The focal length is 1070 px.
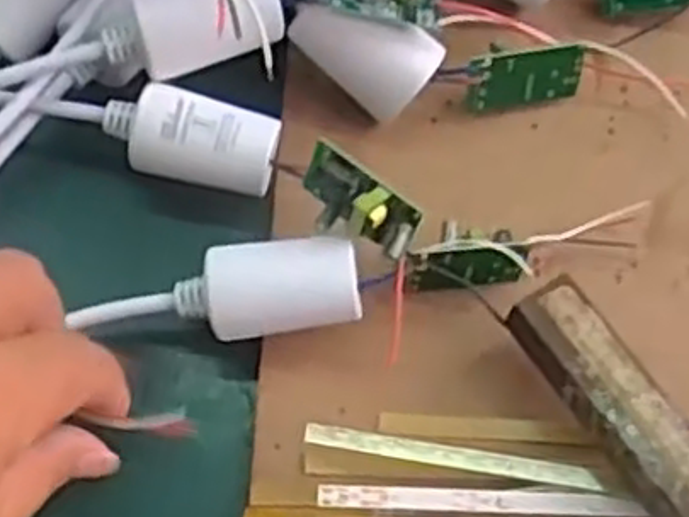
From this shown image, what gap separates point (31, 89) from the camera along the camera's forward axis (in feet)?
1.078

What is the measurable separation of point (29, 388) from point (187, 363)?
3.14 inches

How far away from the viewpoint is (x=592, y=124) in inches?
14.20

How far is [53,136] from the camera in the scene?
34.7cm

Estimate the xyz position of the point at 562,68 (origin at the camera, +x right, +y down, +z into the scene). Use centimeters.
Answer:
(6.9, -6.0, 35.5)

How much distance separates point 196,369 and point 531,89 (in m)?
0.141

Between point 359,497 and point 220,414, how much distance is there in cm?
5.0

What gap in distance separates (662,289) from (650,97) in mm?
70

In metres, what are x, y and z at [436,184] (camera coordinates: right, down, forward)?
(0.029, -0.023, 0.347)

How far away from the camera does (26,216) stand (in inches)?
13.27

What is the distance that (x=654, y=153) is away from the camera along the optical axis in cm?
35.6

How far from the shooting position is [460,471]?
293mm

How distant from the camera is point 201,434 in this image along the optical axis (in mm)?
306

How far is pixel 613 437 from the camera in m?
0.288

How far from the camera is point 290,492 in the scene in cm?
29.8

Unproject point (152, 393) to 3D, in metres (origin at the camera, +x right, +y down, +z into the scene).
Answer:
(-0.057, 0.040, 0.312)

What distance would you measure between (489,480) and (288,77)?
0.496 ft
